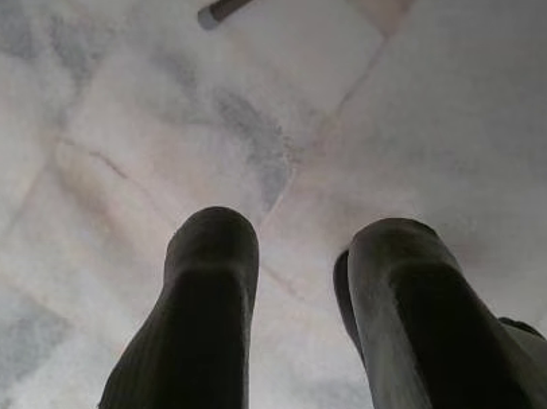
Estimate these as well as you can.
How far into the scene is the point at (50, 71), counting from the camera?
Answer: 0.673 meters
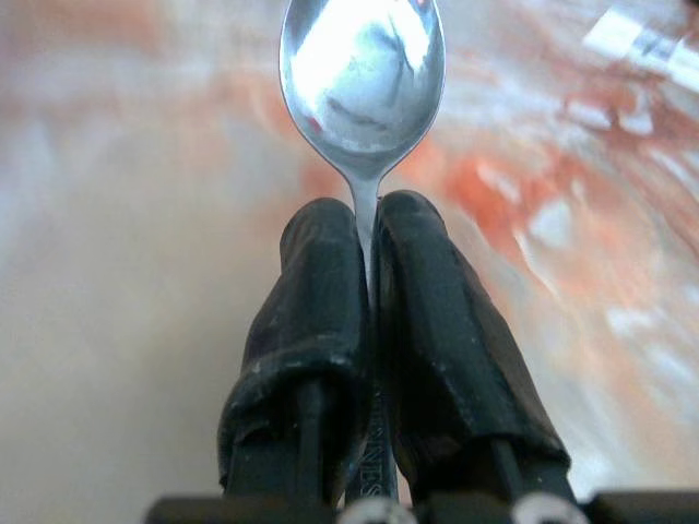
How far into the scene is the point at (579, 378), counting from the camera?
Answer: 0.151 meters
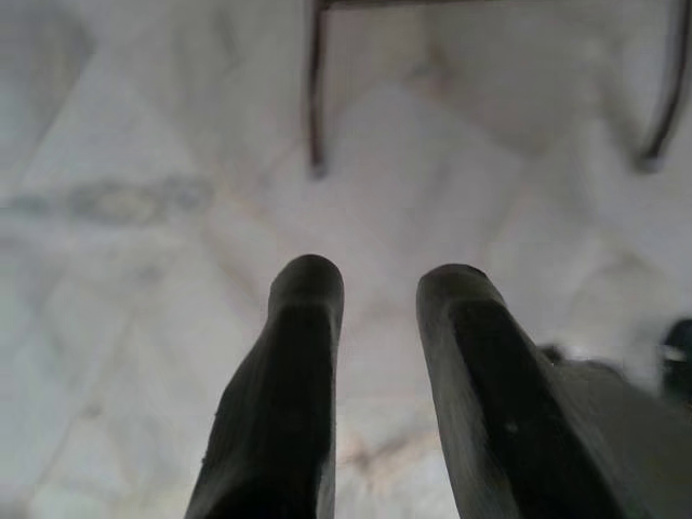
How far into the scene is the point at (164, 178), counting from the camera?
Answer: 0.707 meters
